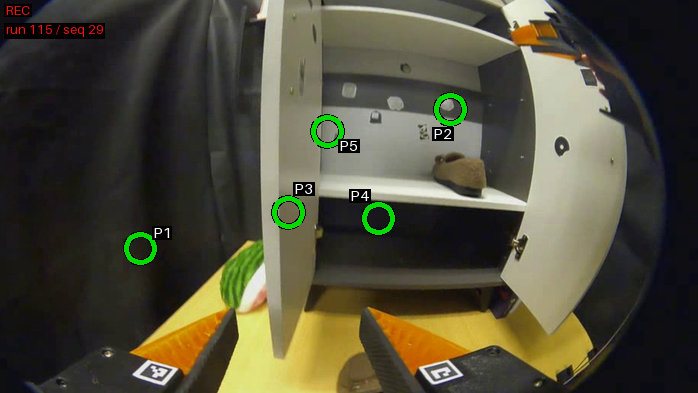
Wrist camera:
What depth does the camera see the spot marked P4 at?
That's 0.691 metres.

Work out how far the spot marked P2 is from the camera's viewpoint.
About 0.577 metres from the camera.

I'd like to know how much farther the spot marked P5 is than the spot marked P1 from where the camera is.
Around 0.225 metres, I think.

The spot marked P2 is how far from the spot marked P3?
Around 0.568 metres, point to point.

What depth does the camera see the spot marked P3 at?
0.216 metres from the camera.

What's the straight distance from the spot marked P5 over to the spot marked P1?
Looks like 0.579 metres.

